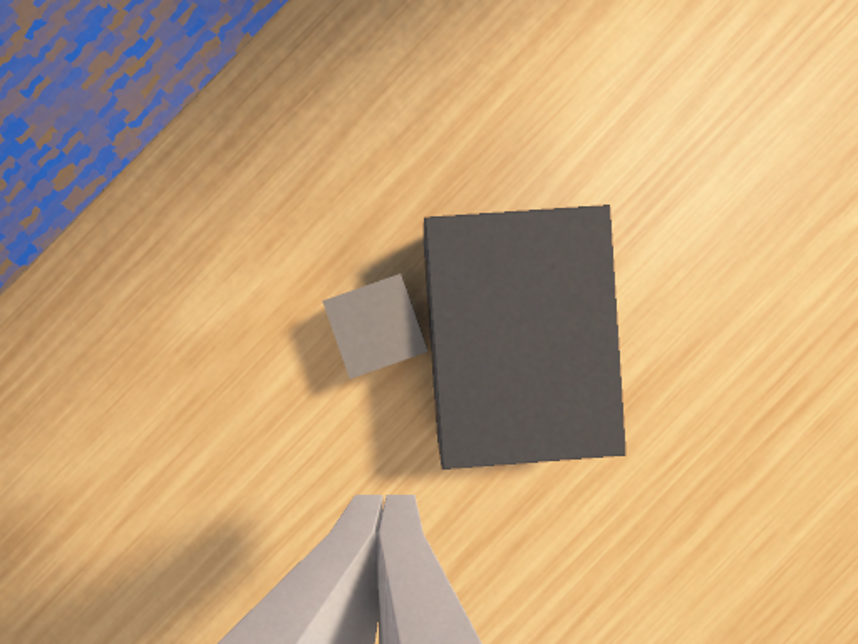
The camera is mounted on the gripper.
* **jaw alignment to the block at (374,326) (mm; count right and down as positive):** [-9, -49]
* **gripper lateral delta to the box at (523,336) (mm; count right as positive):** +42
* **forward reach from fingertips to the box at (523,336) (mm):** 52
* **hand lateral shift for the spot at pixel (128,294) (mm; count right as positive):** -113
* **the spot at pixel (289,465) horizontal offset from tool tip (mm; use signs: + is right):** -47
